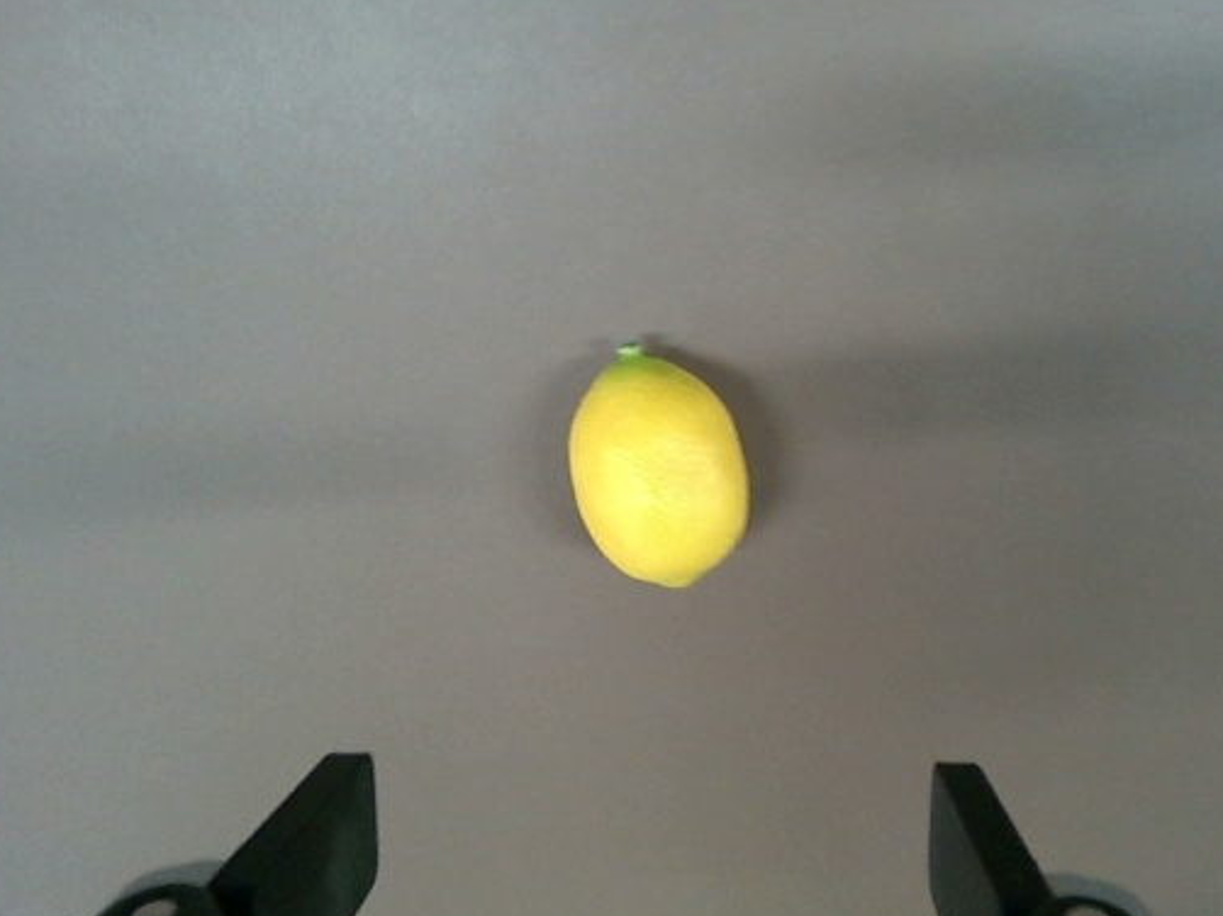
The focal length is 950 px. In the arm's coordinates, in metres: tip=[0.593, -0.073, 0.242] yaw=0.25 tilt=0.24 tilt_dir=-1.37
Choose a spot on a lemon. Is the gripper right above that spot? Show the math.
Lemon: pixel (661, 478)
Spot straight below the gripper: (689, 465)
Gap right in the image ≈ -0.010 m
Gap up in the image ≈ -0.004 m
Image right, in the arm's axes = (cos(yaw), sin(yaw)) = (cos(0.25), sin(0.25)) = (0.969, 0.247)
Image up, in the arm's axes = (-sin(yaw), cos(yaw)) = (-0.247, 0.969)
Move = gap right × image right + gap up × image up = -0.010 × (0.969, 0.247) + (-0.004) × (-0.247, 0.969) = (-0.009, -0.006) m
Goal = tip + move = (0.593, -0.073) + (-0.009, -0.006) = (0.584, -0.079) m
Distance to move = √((-0.009)² + (-0.006)²) = 0.011 m
Lined up (within 0.02 m)? 0.011 < 0.02, so yes
